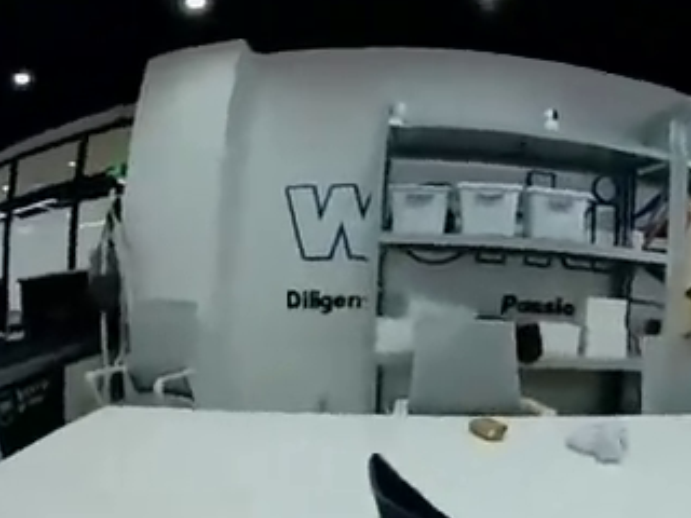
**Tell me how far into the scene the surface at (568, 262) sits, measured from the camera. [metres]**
Somewhere near 2.51 m.

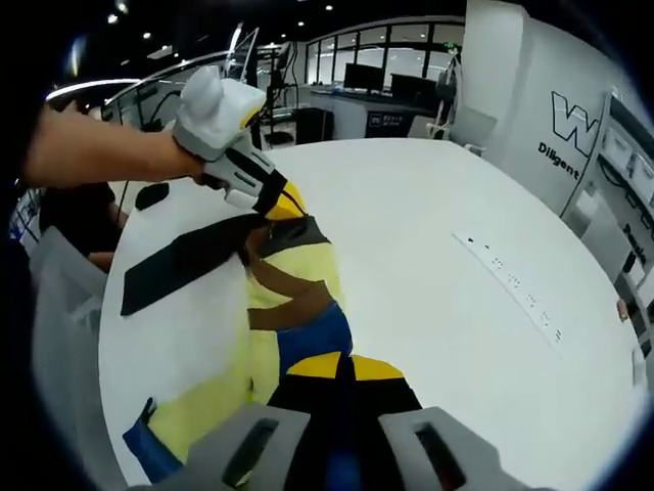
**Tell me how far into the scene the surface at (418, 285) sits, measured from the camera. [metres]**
Somewhere near 0.24 m.

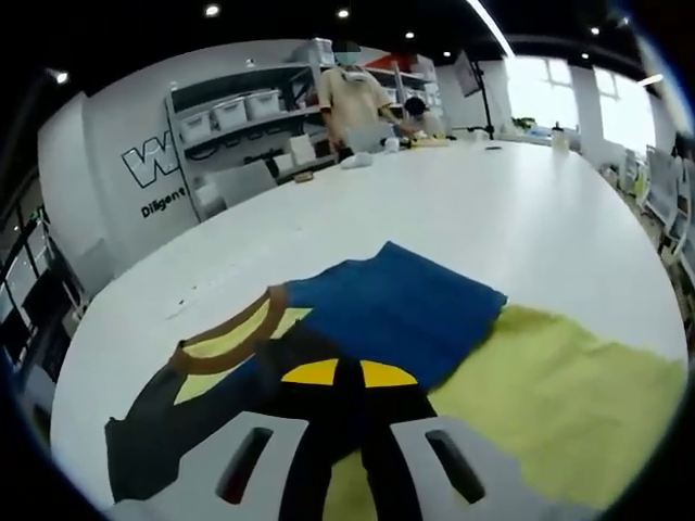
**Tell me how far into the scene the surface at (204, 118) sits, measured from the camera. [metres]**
Somewhere near 1.33 m.

